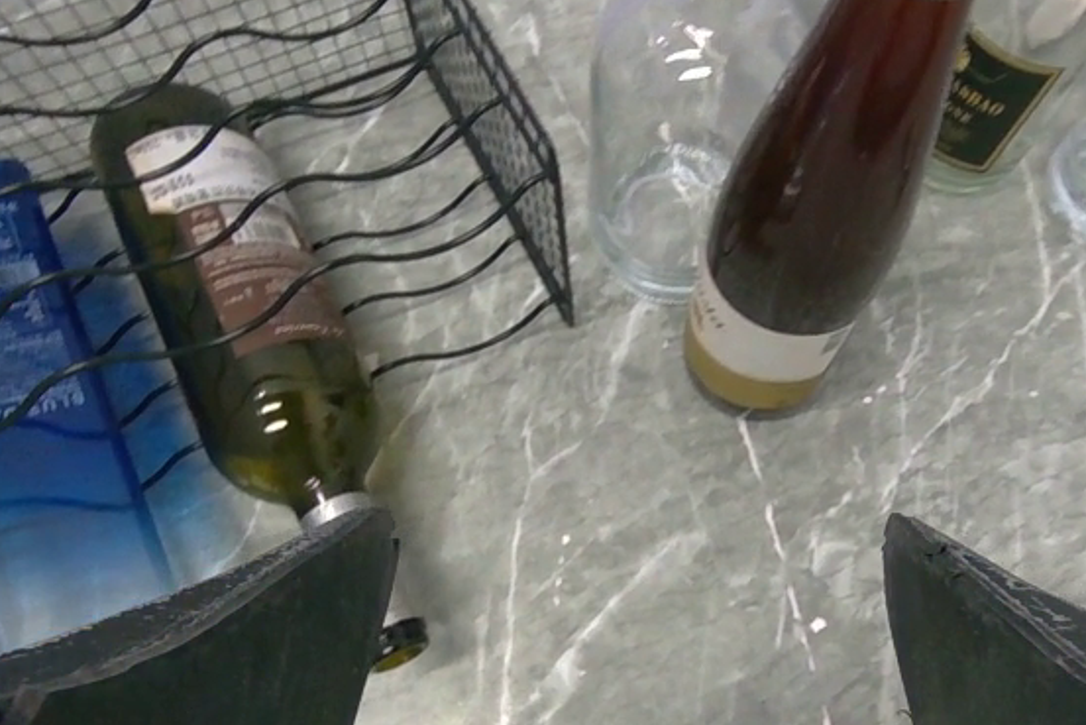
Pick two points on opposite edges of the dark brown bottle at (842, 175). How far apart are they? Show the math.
True size ≈ 6.1 cm
Endpoints: (747, 139), (916, 204)
Size in the image = √((916 - 747)² + (204 - 139)²) = 181 px
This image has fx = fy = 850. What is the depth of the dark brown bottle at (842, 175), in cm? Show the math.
Distance = focal length · true size / size in the image = 850 · 6.1 / 181 = 28.6 cm
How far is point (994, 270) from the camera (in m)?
0.485
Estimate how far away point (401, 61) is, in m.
0.484
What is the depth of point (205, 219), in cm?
36.0
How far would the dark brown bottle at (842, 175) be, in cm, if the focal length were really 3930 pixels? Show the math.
Distance = focal length · true size / size in the image = 3930 · 6.1 / 181 = 132.4 cm
